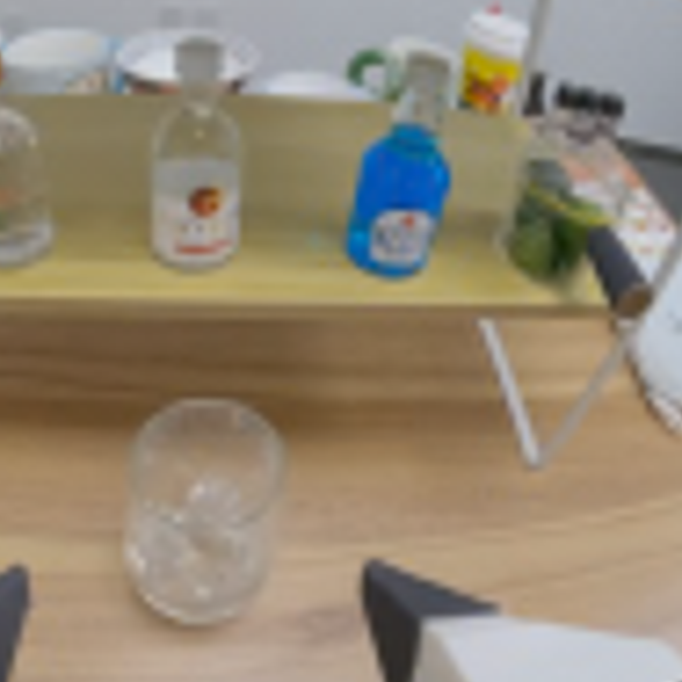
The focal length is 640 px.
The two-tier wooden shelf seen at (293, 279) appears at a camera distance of 11.0 inches.
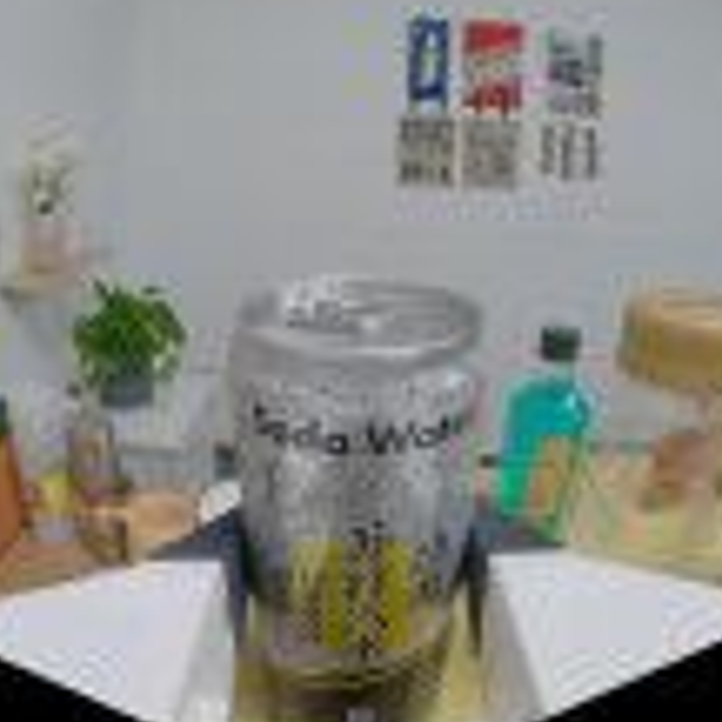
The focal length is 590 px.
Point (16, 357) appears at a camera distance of 49.8 inches.
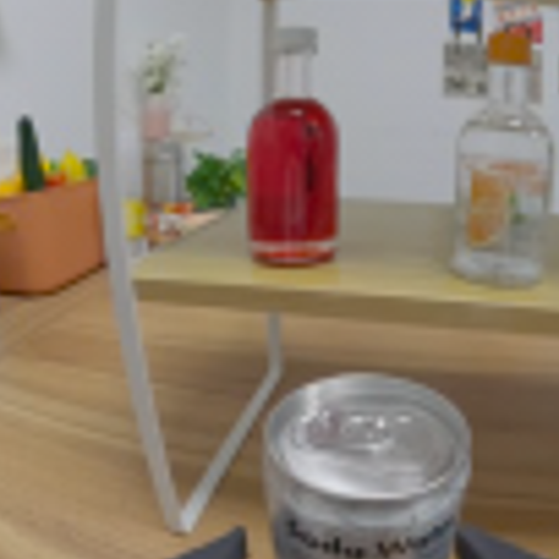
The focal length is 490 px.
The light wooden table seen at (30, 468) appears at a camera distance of 11.7 inches.
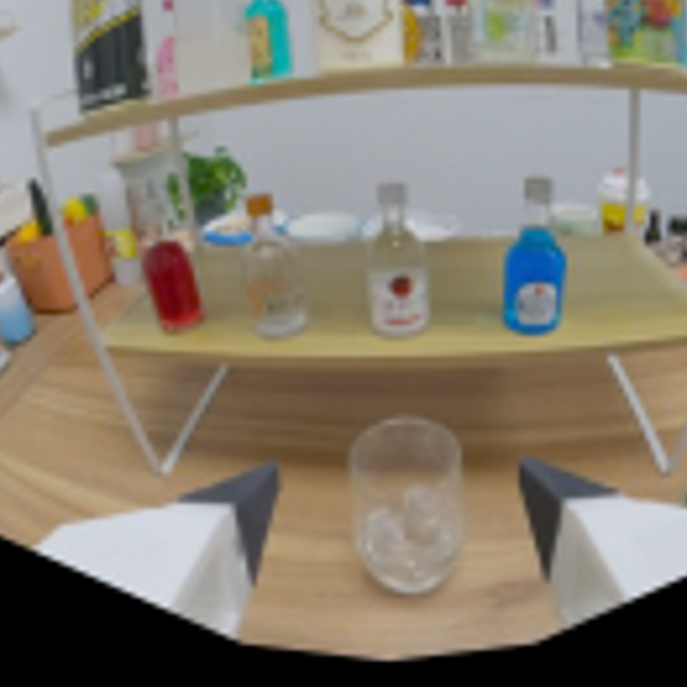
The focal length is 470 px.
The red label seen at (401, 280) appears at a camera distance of 11.0 inches.
